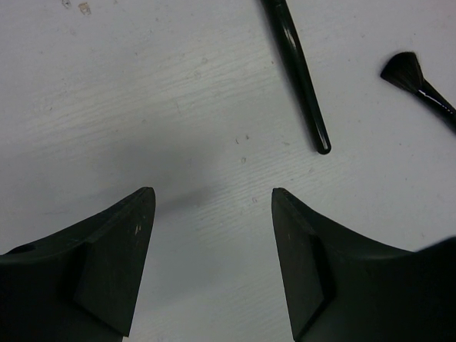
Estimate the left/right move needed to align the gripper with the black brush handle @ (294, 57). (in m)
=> 0.054 meters to the right
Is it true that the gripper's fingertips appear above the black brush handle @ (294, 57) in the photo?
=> No
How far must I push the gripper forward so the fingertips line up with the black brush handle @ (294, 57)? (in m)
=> Approx. 0.099 meters
